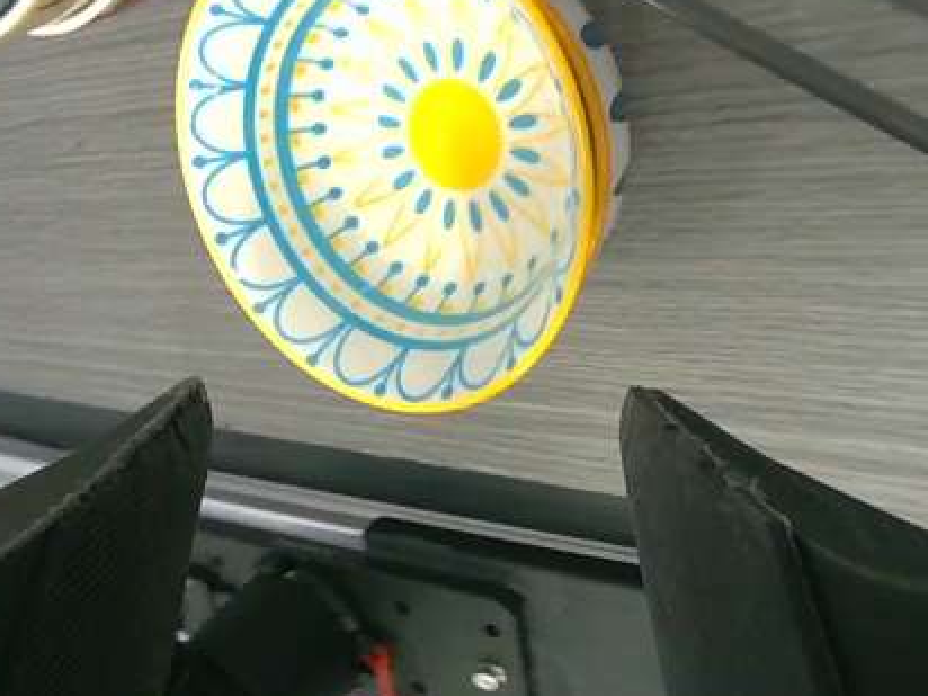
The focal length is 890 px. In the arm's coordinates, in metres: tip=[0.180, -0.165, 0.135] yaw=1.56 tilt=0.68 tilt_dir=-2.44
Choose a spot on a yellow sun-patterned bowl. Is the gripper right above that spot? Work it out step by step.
Yellow sun-patterned bowl: at (384, 138)
Spot straight below the gripper: (548, 296)
Offset right in the picture: about -0.068 m
Offset up in the picture: about 0.021 m
Picture right, in the arm's axes = (cos(yaw), sin(yaw)) = (cos(1.56), sin(1.56)) = (0.011, 1.000)
Picture up, in the arm's axes = (-sin(yaw), cos(yaw)) = (-1.000, 0.011)
Move = offset right * picture right + offset up * picture up = -0.068 * (0.011, 1.000) + 0.021 * (-1.000, 0.011) = (-0.022, -0.068) m
Goal = tip + move = (0.180, -0.165) + (-0.022, -0.068) = (0.158, -0.233) m
Length of the move = sqrt((-0.022)^2 + (-0.068)^2) = 0.071 m
Lined up (within 0.02 m)? 0.071 >= 0.02, so no
